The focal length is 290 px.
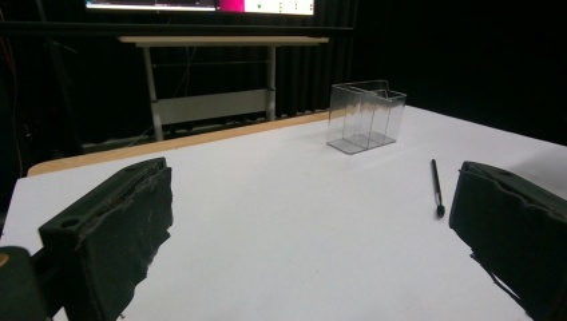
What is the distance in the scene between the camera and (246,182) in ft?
1.242

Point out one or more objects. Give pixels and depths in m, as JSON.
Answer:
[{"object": "pen", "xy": [437, 186], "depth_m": 0.378}, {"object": "box", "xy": [365, 117], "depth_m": 0.455}]

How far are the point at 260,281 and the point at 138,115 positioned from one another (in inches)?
84.81

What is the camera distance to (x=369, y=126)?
471mm

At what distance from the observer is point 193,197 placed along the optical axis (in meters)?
0.344

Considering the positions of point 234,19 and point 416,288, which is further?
point 234,19

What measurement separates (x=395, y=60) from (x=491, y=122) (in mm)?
388

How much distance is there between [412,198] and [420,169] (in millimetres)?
94

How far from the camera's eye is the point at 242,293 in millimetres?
224

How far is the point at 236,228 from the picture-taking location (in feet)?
0.970

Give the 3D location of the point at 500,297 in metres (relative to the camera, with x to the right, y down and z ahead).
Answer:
(0.173, 0.109, 0.229)

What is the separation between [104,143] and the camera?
6.591ft

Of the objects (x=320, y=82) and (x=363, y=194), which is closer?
(x=363, y=194)

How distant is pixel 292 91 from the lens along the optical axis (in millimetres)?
2521

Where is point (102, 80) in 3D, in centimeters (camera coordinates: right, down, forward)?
(-117.9, -52.0, 187.4)

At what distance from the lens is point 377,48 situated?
42.78 inches

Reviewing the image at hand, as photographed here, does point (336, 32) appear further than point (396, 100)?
Yes

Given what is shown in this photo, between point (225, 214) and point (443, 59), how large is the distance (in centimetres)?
84.9
